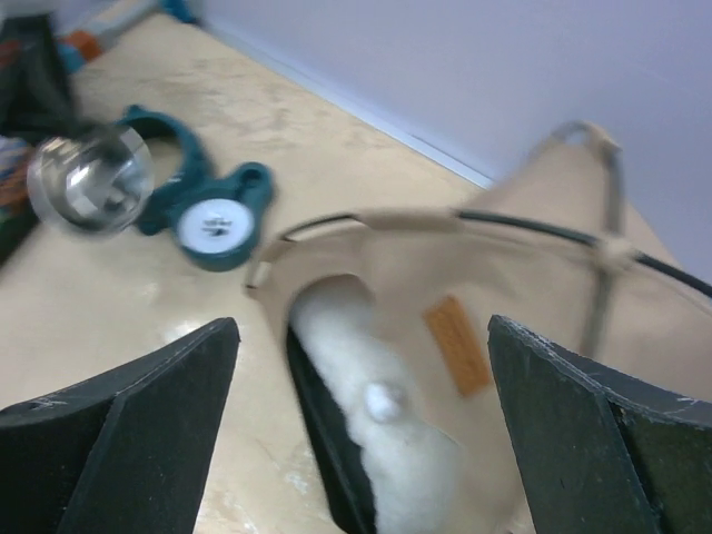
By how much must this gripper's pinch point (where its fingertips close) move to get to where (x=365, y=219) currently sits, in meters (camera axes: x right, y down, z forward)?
(0.002, -0.055, 0.150)

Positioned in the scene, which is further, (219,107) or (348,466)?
(219,107)

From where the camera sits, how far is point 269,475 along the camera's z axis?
491mm

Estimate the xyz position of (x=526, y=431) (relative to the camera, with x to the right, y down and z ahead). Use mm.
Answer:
(43, 41, 114)

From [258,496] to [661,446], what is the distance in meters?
0.501

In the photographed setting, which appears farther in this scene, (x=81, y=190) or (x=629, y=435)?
(x=81, y=190)

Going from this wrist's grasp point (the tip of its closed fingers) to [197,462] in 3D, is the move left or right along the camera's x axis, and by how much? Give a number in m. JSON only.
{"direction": "left", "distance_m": 0.043}

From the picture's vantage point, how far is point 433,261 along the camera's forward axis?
29.1 centimetres

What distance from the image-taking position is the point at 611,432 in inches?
2.94

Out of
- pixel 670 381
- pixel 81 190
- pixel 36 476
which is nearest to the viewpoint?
pixel 36 476

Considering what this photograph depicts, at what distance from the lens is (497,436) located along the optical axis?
0.866ft

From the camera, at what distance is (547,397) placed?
3.97 inches

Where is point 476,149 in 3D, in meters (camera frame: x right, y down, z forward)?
(0.168, -0.186, 0.656)

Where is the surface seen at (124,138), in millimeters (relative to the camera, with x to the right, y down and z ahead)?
(-243, -137, 438)

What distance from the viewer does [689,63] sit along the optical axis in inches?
16.68

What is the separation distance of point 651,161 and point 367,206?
1.185 feet

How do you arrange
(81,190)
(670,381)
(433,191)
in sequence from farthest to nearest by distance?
(433,191), (81,190), (670,381)

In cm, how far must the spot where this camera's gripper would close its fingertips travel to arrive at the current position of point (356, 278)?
31.8

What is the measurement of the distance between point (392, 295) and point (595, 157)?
178 mm

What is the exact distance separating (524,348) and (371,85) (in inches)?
25.35

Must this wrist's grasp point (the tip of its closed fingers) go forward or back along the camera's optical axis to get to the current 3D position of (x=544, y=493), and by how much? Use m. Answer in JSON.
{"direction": "back", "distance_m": 0.046}

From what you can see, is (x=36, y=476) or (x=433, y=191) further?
(x=433, y=191)

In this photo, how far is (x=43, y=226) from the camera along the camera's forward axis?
0.590 meters

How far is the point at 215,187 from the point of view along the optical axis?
589mm

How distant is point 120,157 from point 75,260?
0.213 m

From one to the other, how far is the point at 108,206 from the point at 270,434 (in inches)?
12.03

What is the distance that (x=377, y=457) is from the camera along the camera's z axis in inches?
16.67
